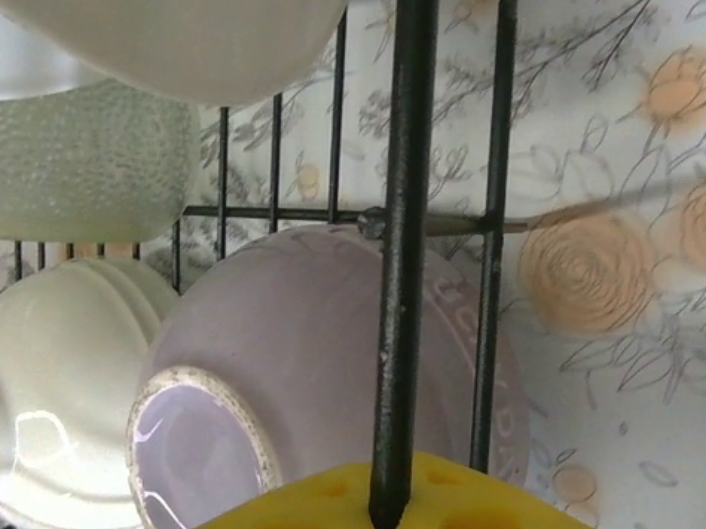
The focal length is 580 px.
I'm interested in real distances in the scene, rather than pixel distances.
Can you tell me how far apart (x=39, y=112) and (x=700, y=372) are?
202 millimetres

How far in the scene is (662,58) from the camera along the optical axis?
0.507 feet

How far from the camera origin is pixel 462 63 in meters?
0.187

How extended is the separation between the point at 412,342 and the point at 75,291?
175mm

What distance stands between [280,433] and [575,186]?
111 mm

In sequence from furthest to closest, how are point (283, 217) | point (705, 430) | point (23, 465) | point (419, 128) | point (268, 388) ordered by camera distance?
point (283, 217) > point (23, 465) > point (705, 430) > point (268, 388) > point (419, 128)

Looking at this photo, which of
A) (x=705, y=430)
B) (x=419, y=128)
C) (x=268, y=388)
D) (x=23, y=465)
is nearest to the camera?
(x=419, y=128)

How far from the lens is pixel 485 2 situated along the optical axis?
0.182m

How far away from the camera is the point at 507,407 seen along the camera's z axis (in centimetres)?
15.0

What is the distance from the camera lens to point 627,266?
16.3cm

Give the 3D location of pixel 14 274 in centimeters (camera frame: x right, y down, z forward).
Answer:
(-20.5, 0.6, 35.5)

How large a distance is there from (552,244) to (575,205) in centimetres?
1.3

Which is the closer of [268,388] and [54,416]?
[268,388]

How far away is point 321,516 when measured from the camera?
72mm

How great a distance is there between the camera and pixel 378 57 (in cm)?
20.5

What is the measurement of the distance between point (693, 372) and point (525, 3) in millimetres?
118

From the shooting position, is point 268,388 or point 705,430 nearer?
point 268,388

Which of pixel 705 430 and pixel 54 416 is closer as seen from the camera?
pixel 705 430

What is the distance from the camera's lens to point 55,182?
0.181 metres

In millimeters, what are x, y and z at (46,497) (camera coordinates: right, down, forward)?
(-101, 77, 194)

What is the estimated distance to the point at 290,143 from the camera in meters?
0.229

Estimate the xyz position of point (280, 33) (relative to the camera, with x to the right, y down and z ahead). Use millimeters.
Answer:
(-12, -39, 98)

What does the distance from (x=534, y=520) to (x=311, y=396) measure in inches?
2.53
